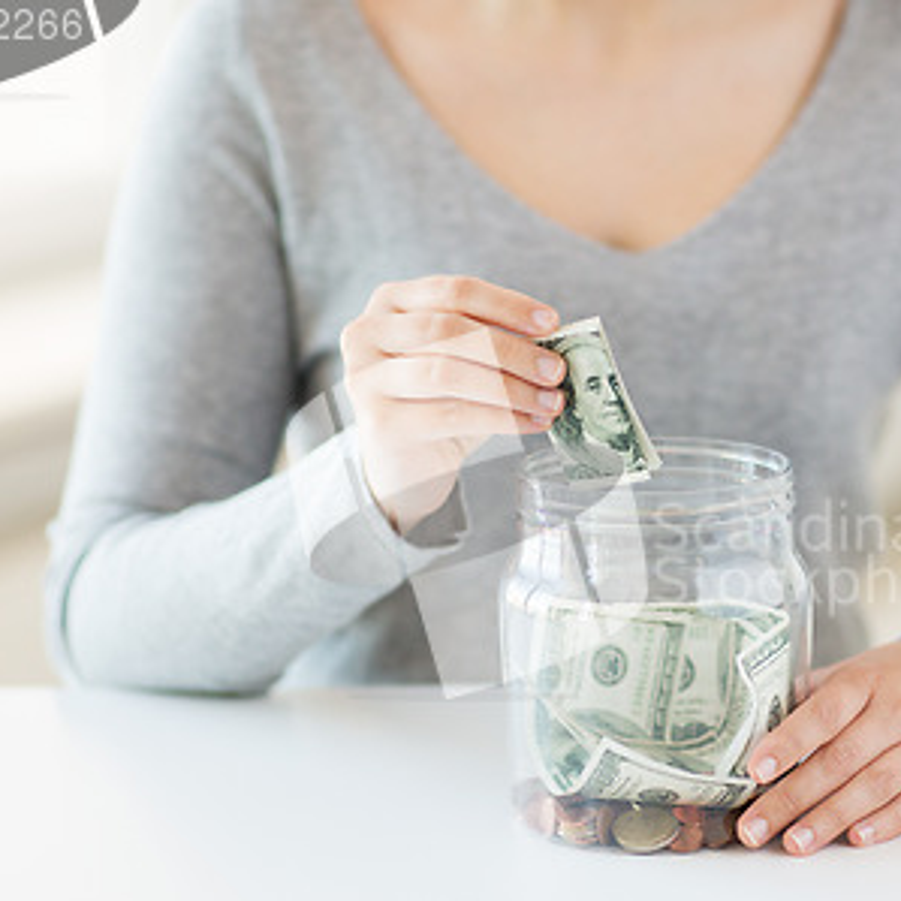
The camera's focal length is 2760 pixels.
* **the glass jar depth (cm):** 108.9
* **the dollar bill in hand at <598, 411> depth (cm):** 112.5
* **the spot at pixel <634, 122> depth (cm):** 144.4
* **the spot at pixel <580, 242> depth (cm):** 140.4
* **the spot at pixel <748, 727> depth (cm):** 111.4
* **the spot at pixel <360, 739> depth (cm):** 124.4
